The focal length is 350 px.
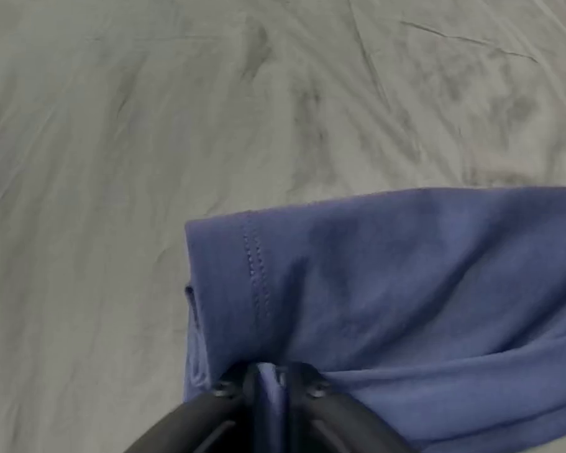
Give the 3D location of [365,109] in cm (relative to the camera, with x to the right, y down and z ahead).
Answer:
(5.0, -7.0, 20.0)

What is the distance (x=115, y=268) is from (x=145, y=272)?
13mm

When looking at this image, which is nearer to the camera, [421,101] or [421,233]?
[421,233]

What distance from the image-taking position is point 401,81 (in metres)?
0.221

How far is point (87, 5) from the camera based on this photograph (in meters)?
0.239

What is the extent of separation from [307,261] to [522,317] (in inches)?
4.03

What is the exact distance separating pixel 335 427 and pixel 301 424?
1.1cm

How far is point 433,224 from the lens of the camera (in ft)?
0.405

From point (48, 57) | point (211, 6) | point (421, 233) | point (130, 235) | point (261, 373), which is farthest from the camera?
point (211, 6)

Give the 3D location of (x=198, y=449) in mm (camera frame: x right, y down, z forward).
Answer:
(-18, 48, 65)

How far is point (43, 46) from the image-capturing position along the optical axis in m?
0.205

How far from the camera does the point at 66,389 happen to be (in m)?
0.110

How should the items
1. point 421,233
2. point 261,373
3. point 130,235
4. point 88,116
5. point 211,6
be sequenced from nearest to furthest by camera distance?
point 261,373
point 421,233
point 130,235
point 88,116
point 211,6

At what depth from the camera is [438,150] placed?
0.631 feet

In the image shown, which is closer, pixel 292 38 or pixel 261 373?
pixel 261 373

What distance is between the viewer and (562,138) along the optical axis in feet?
0.740

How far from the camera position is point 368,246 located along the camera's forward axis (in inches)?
4.66

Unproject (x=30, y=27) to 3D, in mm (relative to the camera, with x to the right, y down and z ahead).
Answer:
(-217, -171, 220)

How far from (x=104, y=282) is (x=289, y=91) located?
145 millimetres

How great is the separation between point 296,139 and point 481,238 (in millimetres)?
104

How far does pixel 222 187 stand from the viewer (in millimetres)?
162

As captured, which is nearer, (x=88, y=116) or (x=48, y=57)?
(x=88, y=116)

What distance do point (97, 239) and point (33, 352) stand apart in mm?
57
